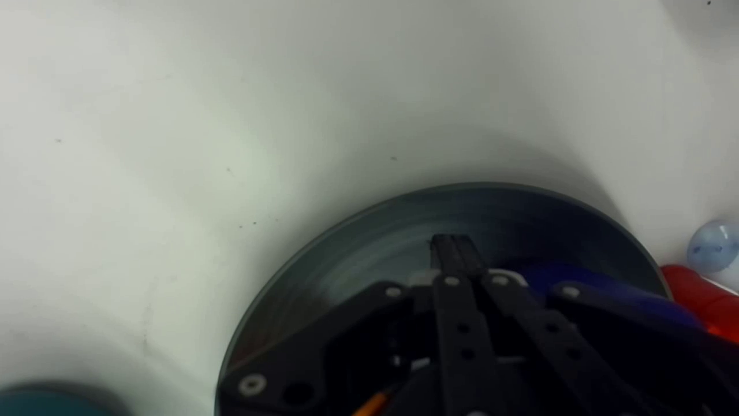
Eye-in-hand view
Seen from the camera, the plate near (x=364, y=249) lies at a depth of 218 millimetres.
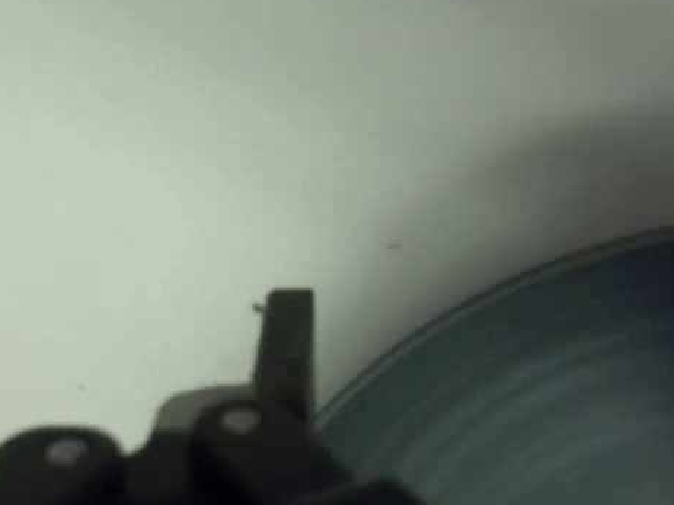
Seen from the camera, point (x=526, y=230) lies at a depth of 240 millimetres.
